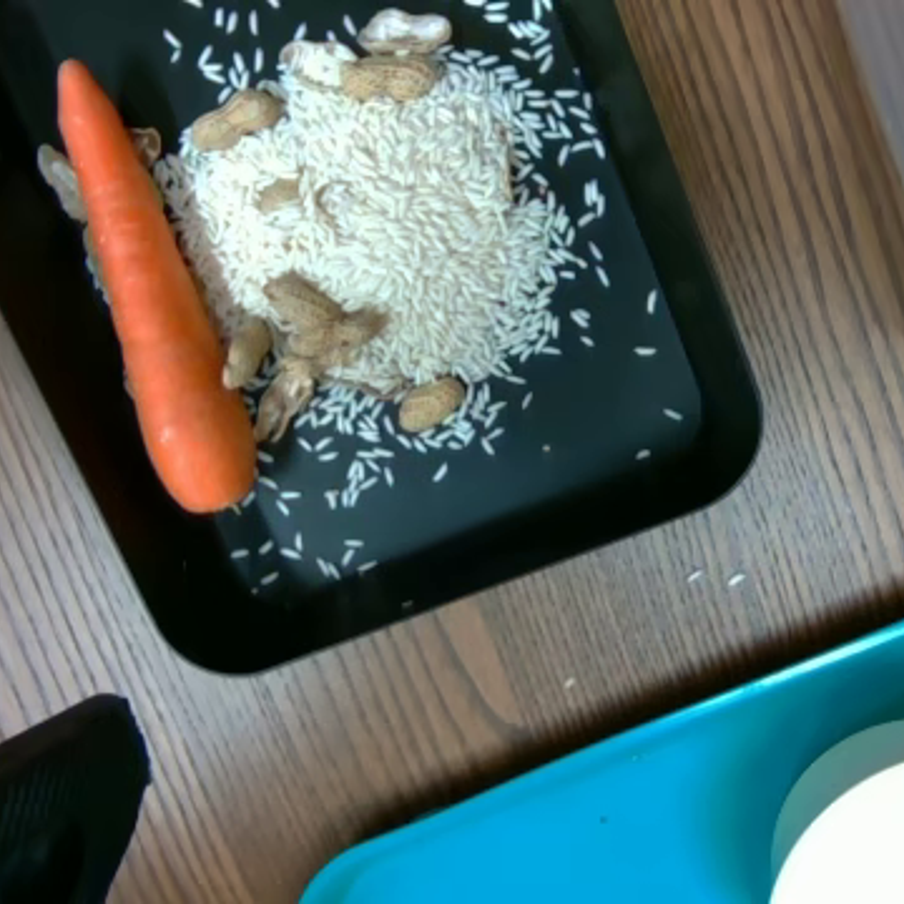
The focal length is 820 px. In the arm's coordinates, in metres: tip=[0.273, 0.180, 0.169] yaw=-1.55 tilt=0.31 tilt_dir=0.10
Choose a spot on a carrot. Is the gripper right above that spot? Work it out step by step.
Carrot: pixel (192, 413)
Where the gripper would land: (543, 477)
Error right in the picture ≈ -0.104 m
Error up in the picture ≈ 0.022 m
Picture right, in the arm's axes = (cos(yaw), sin(yaw)) = (cos(-1.55), sin(-1.55)) = (0.021, -1.000)
Picture up, in the arm's axes = (-sin(yaw), cos(yaw)) = (1.000, 0.021)
Move = error right * picture right + error up * picture up = -0.104 * (0.021, -1.000) + 0.022 * (1.000, 0.021) = (0.020, 0.104) m
Goal = tip + move = (0.273, 0.180) + (0.020, 0.104) = (0.293, 0.284) m
Length of the move = sqrt(0.020^2 + 0.104^2) = 0.106 m
Lined up (within 0.02 m)? 0.106 >= 0.02, so no
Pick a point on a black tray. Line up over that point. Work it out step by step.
Black tray: pixel (543, 500)
Where the gripper would land: (543, 477)
Error right in the picture ≈ 0.000 m
Error up in the picture ≈ -0.008 m
Picture right, in the arm's axes = (cos(yaw), sin(yaw)) = (cos(-1.55), sin(-1.55)) = (0.021, -1.000)
Picture up, in the arm's axes = (-sin(yaw), cos(yaw)) = (1.000, 0.021)
Move = error right * picture right + error up * picture up = 0.000 * (0.021, -1.000) + (-0.008) * (1.000, 0.021) = (-0.008, 0.000) m
Goal = tip + move = (0.273, 0.180) + (-0.008, 0.000) = (0.265, 0.180) m
Length of the move = sqrt((-0.008)^2 + 0.000^2) = 0.008 m
Lined up before moving (within 0.02 m)? 0.008 < 0.02, so yes
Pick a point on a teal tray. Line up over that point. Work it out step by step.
Teal tray: pixel (634, 824)
Where the gripper would land: (543, 477)
Error right in the picture ≈ 0.033 m
Error up in the picture ≈ -0.123 m
Picture right, in the arm's axes = (cos(yaw), sin(yaw)) = (cos(-1.55), sin(-1.55)) = (0.021, -1.000)
Picture up, in the arm's axes = (-sin(yaw), cos(yaw)) = (1.000, 0.021)
Move = error right * picture right + error up * picture up = 0.033 * (0.021, -1.000) + (-0.123) * (1.000, 0.021) = (-0.122, -0.036) m
Goal = tip + move = (0.273, 0.180) + (-0.122, -0.036) = (0.151, 0.144) m
Length of the move = sqrt((-0.122)^2 + (-0.036)^2) = 0.127 m
Lined up before moving (within 0.02 m)? 0.127 >= 0.02, so no
